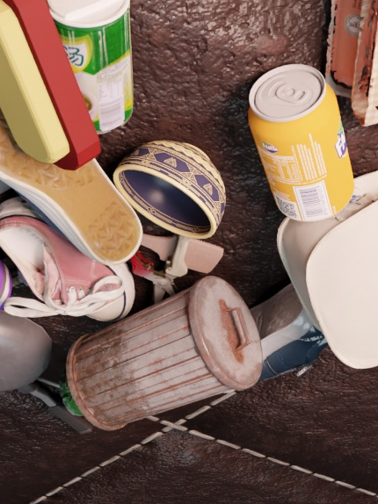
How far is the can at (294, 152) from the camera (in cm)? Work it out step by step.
Edge pixels: (283, 64), (319, 221)
True span across the line of sight ≈ 14.9 cm
Span in pixels = √((319 − 283)² + (221 − 64)²) = 161 px
Focal length ≈ 810 px
Distance = focal length × true span / span in pixels = 810 × 14.9 / 161 = 75.0 cm
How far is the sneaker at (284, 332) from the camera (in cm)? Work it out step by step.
Edge pixels: (259, 304), (301, 372)
True span across the line of sight ≈ 9.9 cm
Span in pixels = √((301 − 259)² + (372 − 304)²) = 80 px
Distance = focal length × true span / span in pixels = 810 × 9.9 / 80 = 100.2 cm
